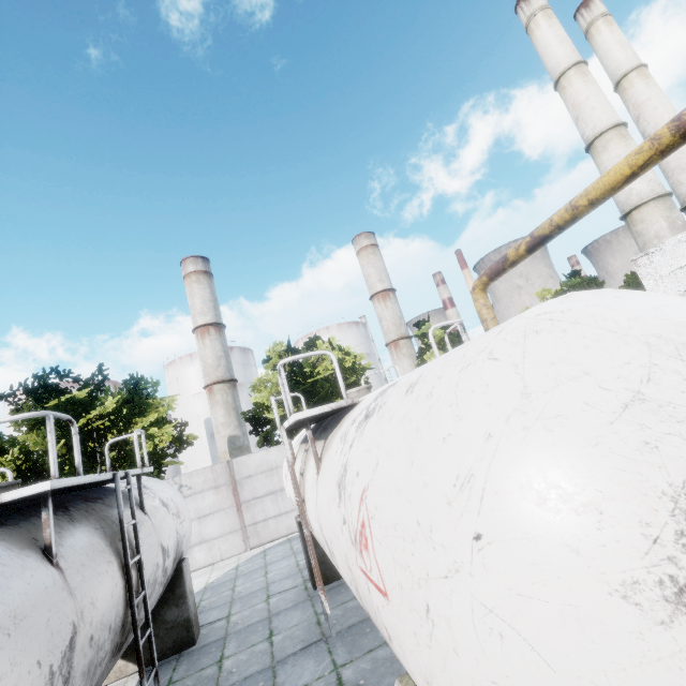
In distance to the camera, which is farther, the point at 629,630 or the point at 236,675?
the point at 236,675

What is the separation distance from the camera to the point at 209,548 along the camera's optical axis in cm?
1395

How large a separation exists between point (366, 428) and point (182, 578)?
25.7 feet

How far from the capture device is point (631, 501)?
124 cm

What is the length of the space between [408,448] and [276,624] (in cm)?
812

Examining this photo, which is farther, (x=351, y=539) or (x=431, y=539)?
(x=351, y=539)

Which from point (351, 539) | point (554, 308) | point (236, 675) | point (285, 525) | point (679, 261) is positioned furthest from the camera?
point (679, 261)

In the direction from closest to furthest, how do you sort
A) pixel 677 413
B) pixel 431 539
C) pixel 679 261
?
pixel 677 413
pixel 431 539
pixel 679 261

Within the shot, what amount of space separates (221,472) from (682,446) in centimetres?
1615

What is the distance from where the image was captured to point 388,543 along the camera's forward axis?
2.12 metres

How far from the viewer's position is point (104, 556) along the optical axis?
4641mm

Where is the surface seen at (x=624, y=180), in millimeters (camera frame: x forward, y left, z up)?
(1744, -1431, 826)

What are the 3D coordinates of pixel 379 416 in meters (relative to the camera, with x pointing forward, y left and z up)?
(3.11, -0.34, -0.67)

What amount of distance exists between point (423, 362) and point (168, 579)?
17.5 metres

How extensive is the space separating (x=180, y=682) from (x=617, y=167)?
994 centimetres

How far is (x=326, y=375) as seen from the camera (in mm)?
21141

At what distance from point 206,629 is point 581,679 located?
10.2 metres

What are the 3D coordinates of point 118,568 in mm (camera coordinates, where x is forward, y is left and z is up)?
(4832, 3163, -3179)

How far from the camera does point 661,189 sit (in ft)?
76.6

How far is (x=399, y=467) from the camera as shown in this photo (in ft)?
7.12

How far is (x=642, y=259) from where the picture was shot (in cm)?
1916

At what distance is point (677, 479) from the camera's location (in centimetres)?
123

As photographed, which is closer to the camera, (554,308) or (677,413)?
(677,413)
